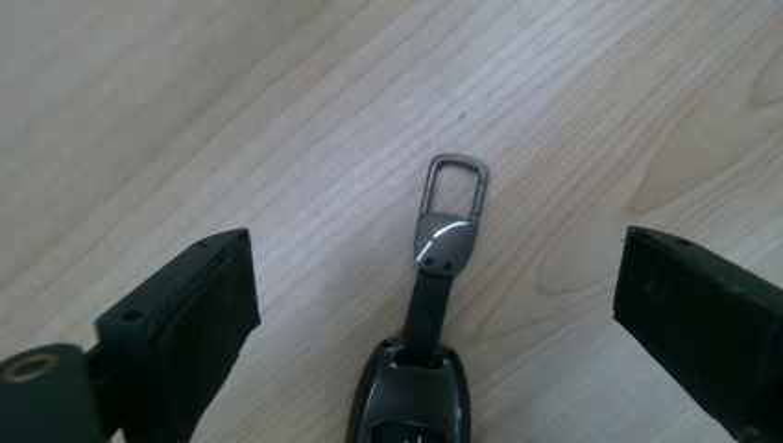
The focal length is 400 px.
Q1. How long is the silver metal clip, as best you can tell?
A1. 1.7 in

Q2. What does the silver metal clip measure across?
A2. 0.8 in

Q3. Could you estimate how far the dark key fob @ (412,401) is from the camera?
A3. 5.2 in

